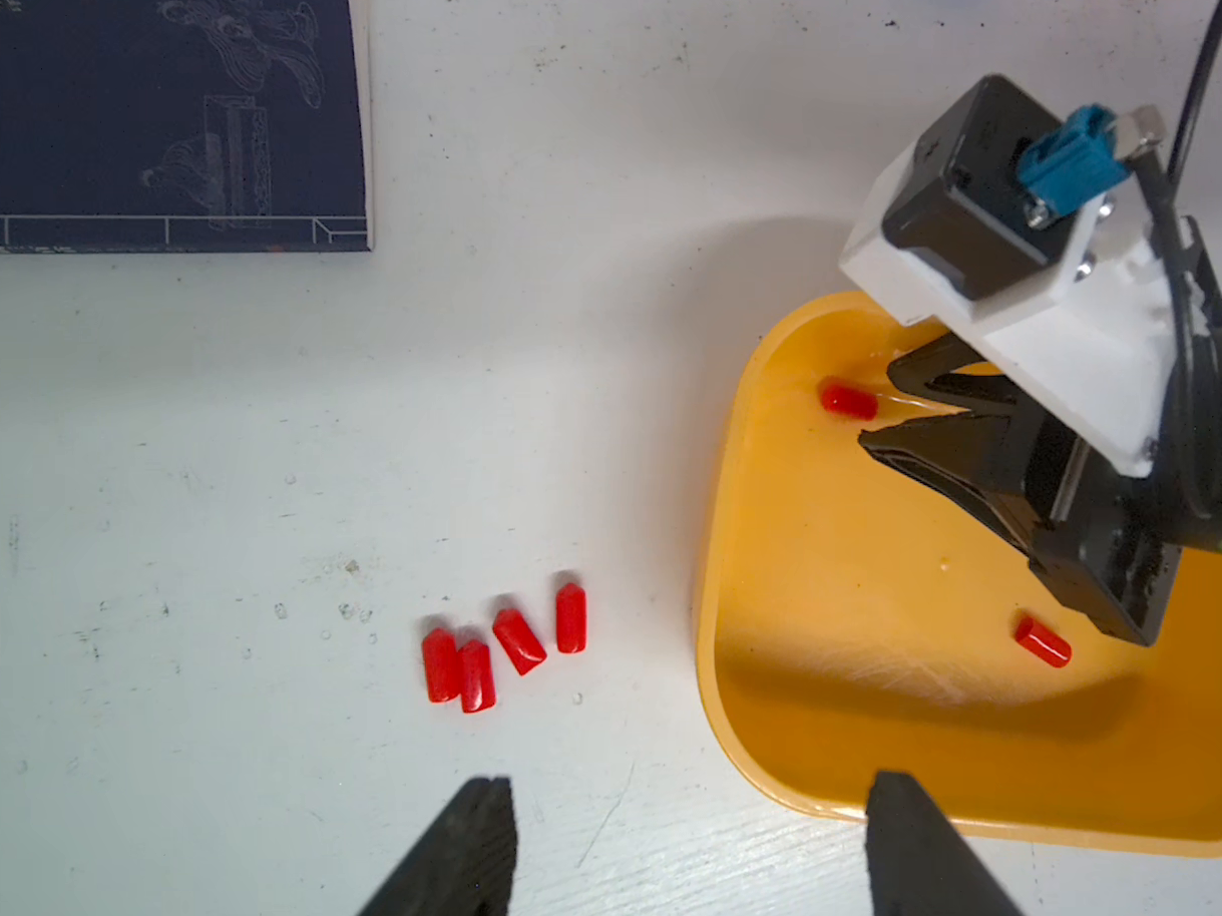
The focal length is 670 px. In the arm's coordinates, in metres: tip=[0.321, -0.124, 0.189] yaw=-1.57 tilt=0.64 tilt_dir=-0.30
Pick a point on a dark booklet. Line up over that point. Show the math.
Dark booklet: at (55, 39)
Where the gripper would land: (599, 626)
Offset right in the image ≈ -0.194 m
Offset up in the image ≈ 0.195 m
Image right, in the arm's axes = (cos(yaw), sin(yaw)) = (cos(-1.57), sin(-1.57)) = (0.001, -1.000)
Image up, in the arm's axes = (-sin(yaw), cos(yaw)) = (1.000, 0.001)
Move = offset right × image right + offset up × image up = -0.194 × (0.001, -1.000) + 0.195 × (1.000, 0.001) = (0.195, 0.194) m
Target = tip + move = (0.321, -0.124) + (0.195, 0.194) = (0.516, 0.070) m
Length of the move = √(0.195² + 0.194²) = 0.275 m
Already lined up (within 0.02 m)? 0.275 ≥ 0.02, so no
